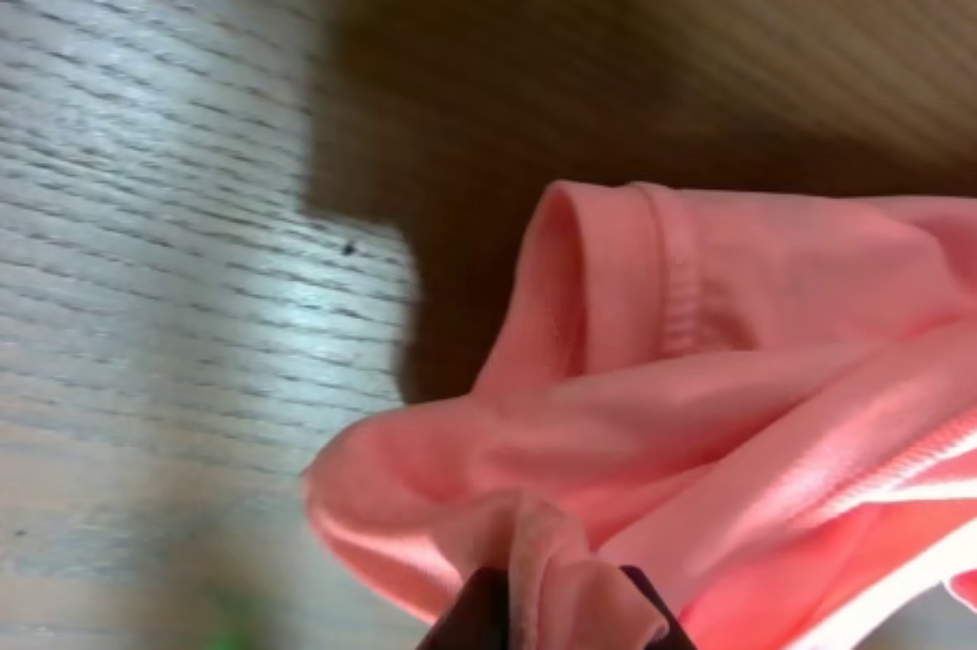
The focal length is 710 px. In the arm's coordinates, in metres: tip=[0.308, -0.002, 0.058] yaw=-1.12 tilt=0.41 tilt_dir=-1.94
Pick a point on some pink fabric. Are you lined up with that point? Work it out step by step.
Pink fabric: pixel (827, 404)
Spot straight below the gripper: (484, 407)
Error right in the image ≈ 0.060 m
Error up in the image ≈ -0.003 m
Image right, in the arm's axes = (cos(yaw), sin(yaw)) = (cos(-1.12), sin(-1.12)) = (0.436, -0.900)
Image up, in the arm's axes = (-sin(yaw), cos(yaw)) = (0.900, 0.436)
Move = error right · image right + error up · image up = 0.060 · (0.436, -0.900) + (-0.003) · (0.900, 0.436) = (0.023, -0.055) m
New position = tip + move = (0.308, -0.002) + (0.023, -0.055) = (0.331, -0.057) m
Distance to move = √(0.023² + (-0.055)²) = 0.060 m
Lined up (within 0.02 m)? 0.060 ≥ 0.02, so no
